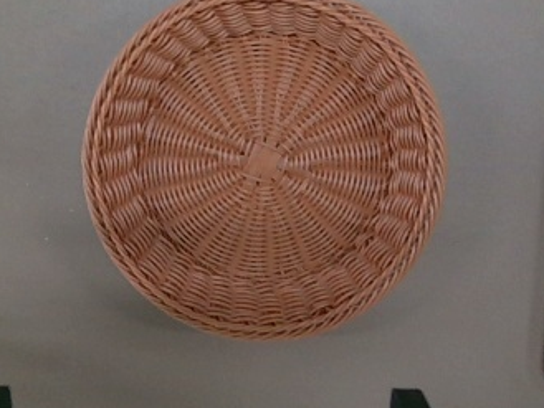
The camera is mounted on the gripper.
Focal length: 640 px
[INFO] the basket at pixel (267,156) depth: 21.7 inches
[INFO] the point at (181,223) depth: 22.2 inches
